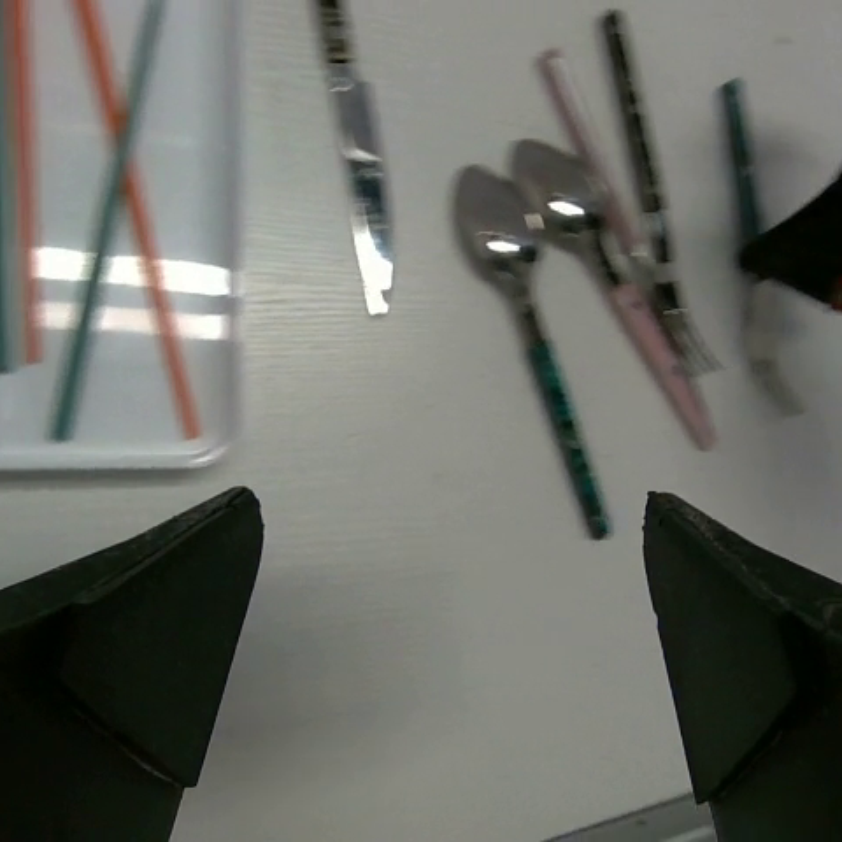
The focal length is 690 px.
1. How big is the sideways gap from the hand to the teal-green chopstick seen at (99,244), and which way (centimetres)? Format: JSON Use signs: + is left.
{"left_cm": 15.1}
2. Estimate how far from the lens the teal-green chopstick seen at (99,244) is. Use centimetres. Format: JSON
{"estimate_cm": 28.2}
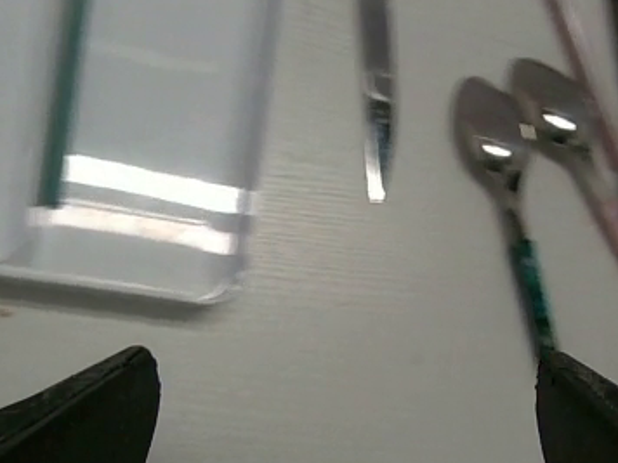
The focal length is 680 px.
3. How big is the sideways gap from the hand to the teal-handled spoon seen at (495,146), and which way (centimetres)? Format: JSON Count left as positive.
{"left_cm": -7.4}
4. Estimate how far from the lens the dark-handled knife seen at (375,45) is. Use centimetres. Format: JSON
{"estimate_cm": 36.5}
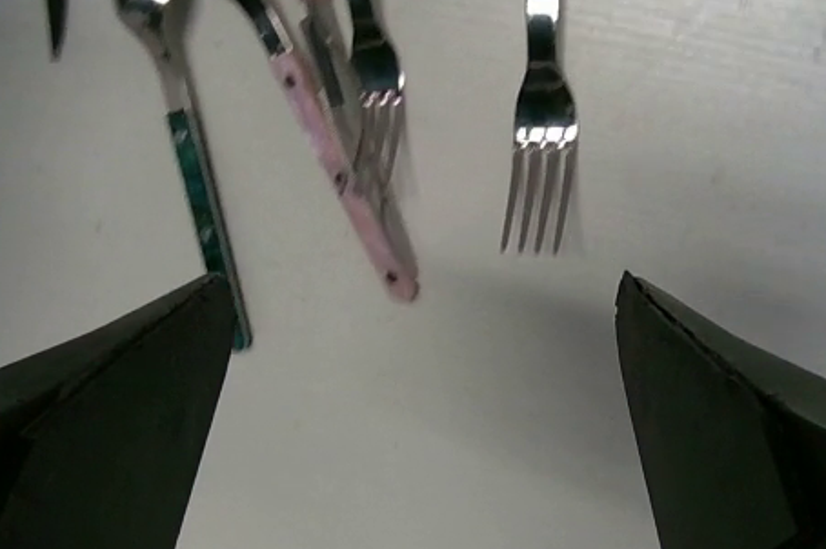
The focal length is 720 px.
5. How big is the sideways gap from the hand to the fork seen at (539,173), and which way (centimetres)? Format: JSON Count left as positive.
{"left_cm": -3.9}
6. Estimate how far from the lens the fork seen at (539,173) is. Use centimetres. Format: JSON
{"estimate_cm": 27.4}
